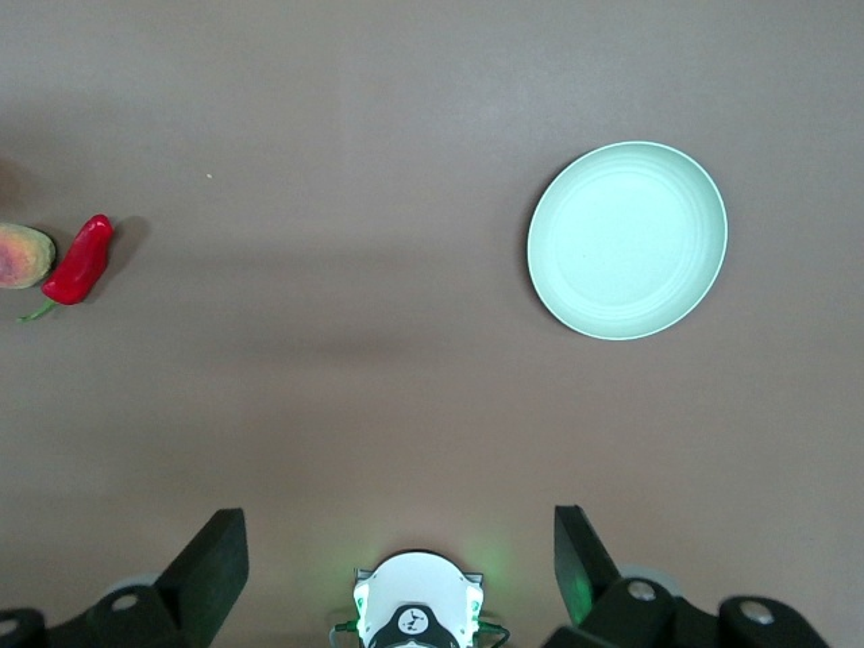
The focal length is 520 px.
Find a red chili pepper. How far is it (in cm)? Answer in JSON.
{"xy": [78, 270], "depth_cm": 60.3}
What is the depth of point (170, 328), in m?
0.657
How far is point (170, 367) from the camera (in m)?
0.673
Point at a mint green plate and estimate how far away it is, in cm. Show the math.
Pixel: (628, 228)
Opposite edges: (528, 240), (725, 240)
Span in the image = 725 − 528 = 197 px
Real span ≈ 22.2 cm
Depth = focal length × real span / span in the image = 520 × 22.2 / 197 = 58.6 cm
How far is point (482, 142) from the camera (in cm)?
57.8
